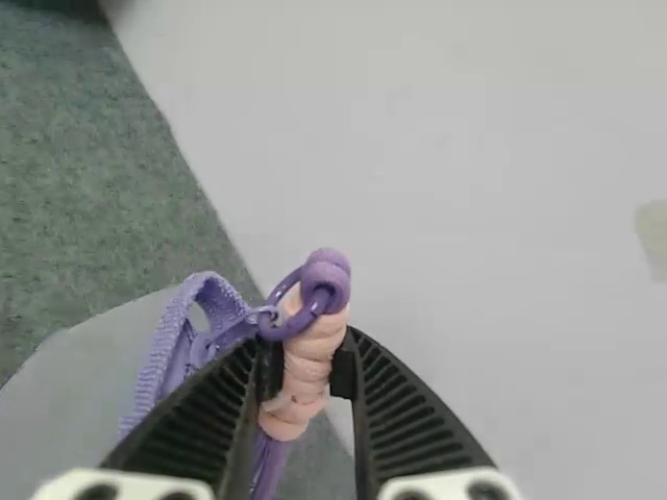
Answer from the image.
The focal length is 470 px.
the point at 109,47 depth (from camera) = 486 millimeters
est. distance the point at 201,159 to the point at 109,47 = 147 millimeters
direct distance the point at 547,191–the point at 124,218 = 353 millimeters
distance between the point at 480,255 and the point at 164,480 = 342 millimeters
the point at 137,444 vs the point at 480,255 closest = the point at 137,444
